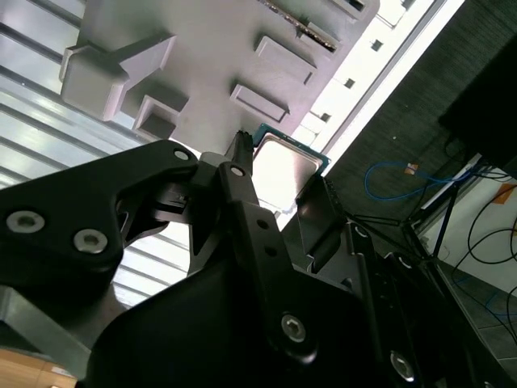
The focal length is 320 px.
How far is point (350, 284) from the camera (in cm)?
9.4
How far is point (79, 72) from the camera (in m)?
0.17
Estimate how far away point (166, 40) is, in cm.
26.8
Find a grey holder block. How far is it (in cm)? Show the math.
Location: (243, 96)
Edge pixels: (233, 90), (282, 119)
Span in pixels = √((282 - 233)² + (119 - 90)²) = 57 px
Physical span ≈ 5.5 cm
Depth = focal length · physical span / span in pixels = 320 · 5.5 / 57 = 30.9 cm
